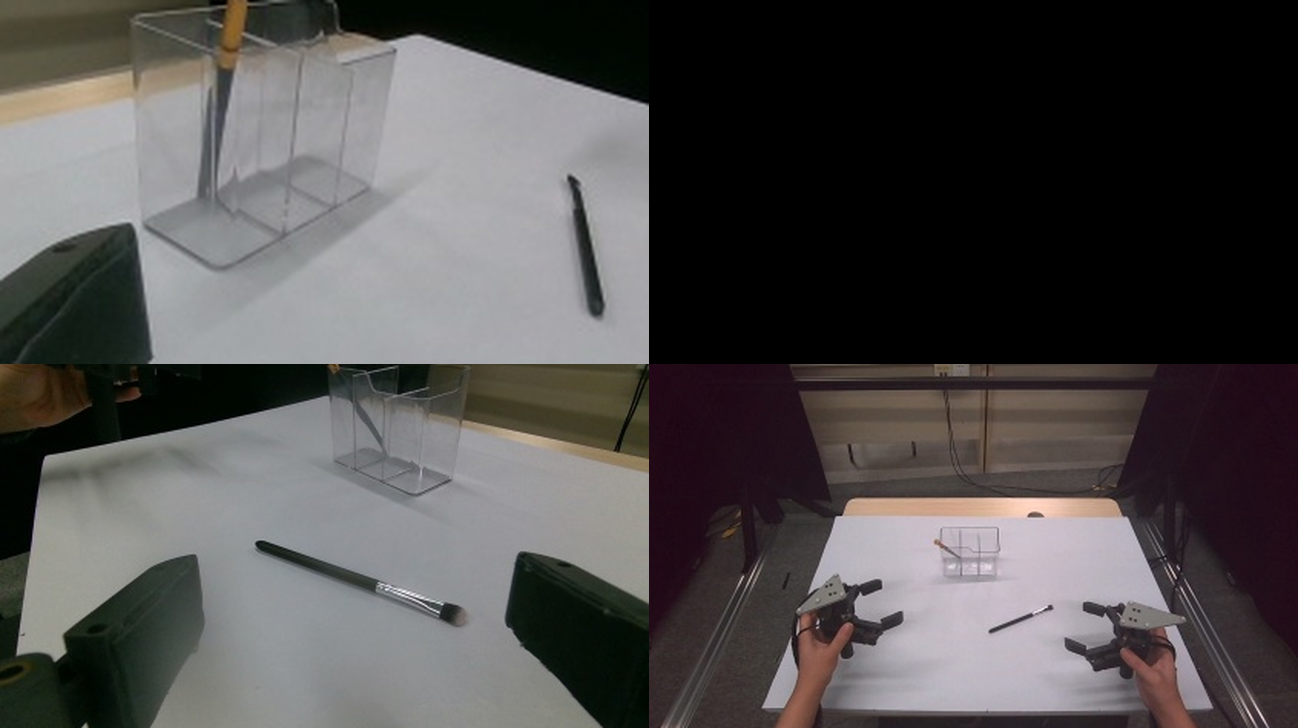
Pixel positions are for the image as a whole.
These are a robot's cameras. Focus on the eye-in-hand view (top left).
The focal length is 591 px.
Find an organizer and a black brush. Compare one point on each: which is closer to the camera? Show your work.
Organizer: at (259, 126), depth ≈ 24.6 cm
Black brush: at (584, 245), depth ≈ 32.6 cm
Compare the depths: 24.6 < 32.6
Closer to the camera: organizer
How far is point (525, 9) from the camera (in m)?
1.305
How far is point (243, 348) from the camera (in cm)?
22.7
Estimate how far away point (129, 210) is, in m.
0.299
